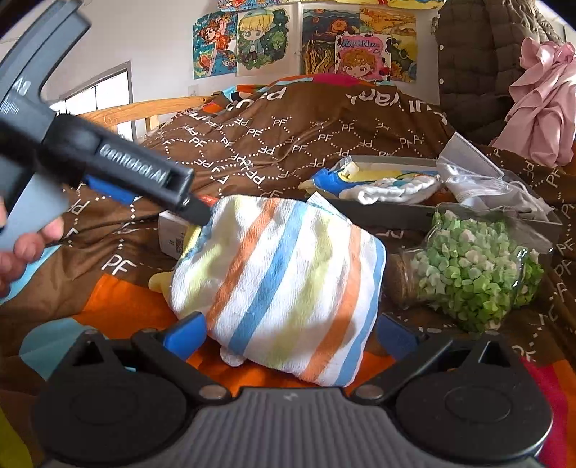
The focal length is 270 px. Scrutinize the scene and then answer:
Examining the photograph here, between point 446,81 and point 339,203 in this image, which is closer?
point 339,203

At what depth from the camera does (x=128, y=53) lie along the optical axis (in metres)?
1.092

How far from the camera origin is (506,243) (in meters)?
0.203

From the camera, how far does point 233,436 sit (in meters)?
0.042

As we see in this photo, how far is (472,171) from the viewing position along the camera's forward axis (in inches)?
10.76

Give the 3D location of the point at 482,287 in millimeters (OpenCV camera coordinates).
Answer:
(156, 31, 176)

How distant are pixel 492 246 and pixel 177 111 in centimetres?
103.0

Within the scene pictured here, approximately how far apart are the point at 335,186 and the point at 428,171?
213mm

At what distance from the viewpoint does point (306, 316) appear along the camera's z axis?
0.158 meters

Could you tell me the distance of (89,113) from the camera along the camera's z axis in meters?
0.463

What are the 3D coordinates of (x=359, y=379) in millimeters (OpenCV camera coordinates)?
(46, 88, 162)

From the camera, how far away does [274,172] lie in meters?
0.526

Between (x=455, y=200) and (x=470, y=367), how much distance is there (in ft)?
0.879

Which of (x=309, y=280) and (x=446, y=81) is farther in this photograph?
(x=446, y=81)

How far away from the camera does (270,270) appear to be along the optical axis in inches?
6.63

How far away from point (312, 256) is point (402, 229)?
18.1 centimetres

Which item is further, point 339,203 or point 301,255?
point 339,203

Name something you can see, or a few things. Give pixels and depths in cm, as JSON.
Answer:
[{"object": "striped towel", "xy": [284, 284], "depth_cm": 16.5}, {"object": "bed quilt", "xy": [288, 133], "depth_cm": 61.8}]
